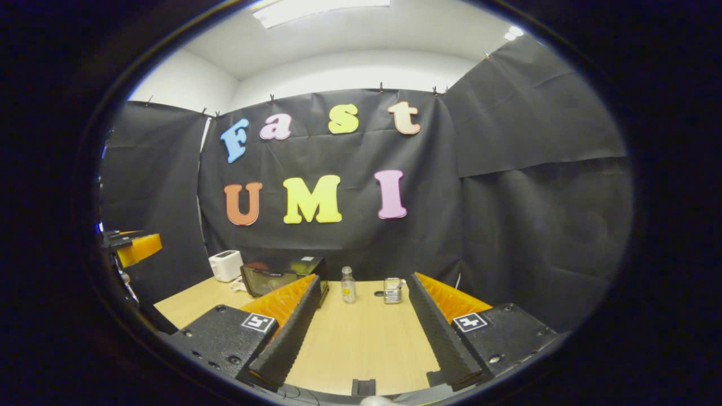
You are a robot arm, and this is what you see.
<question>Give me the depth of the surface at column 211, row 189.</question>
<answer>0.866 m.</answer>
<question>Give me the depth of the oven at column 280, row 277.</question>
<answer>0.636 m.</answer>
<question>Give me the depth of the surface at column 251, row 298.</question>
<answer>0.661 m.</answer>
